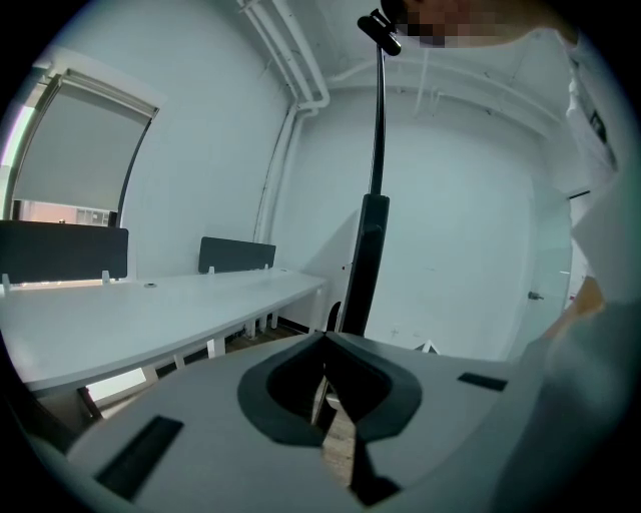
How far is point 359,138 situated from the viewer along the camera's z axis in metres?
1.453

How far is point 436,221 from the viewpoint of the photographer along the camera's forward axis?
50.12 inches

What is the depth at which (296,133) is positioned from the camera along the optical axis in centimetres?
149.4

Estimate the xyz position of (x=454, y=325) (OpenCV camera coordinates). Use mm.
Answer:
(1427, 732, 1214)

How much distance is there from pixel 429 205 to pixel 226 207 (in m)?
1.837

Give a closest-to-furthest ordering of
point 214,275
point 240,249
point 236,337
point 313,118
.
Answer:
point 214,275, point 240,249, point 236,337, point 313,118

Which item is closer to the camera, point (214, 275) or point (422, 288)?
point (214, 275)

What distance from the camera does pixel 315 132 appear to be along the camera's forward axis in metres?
1.589

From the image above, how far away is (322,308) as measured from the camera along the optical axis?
1.616 meters

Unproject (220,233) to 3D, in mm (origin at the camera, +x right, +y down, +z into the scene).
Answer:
(-750, -171, 1019)

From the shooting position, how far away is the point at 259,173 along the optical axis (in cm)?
125.2

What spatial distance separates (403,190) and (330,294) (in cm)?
132.5

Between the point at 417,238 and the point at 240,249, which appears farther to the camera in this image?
the point at 417,238

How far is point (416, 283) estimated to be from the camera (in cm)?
134.6

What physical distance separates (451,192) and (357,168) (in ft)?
3.397

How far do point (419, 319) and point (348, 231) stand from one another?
1180mm

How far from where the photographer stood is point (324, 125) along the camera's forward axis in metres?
1.559

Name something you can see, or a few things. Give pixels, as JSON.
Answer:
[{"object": "long white desk", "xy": [150, 311]}]
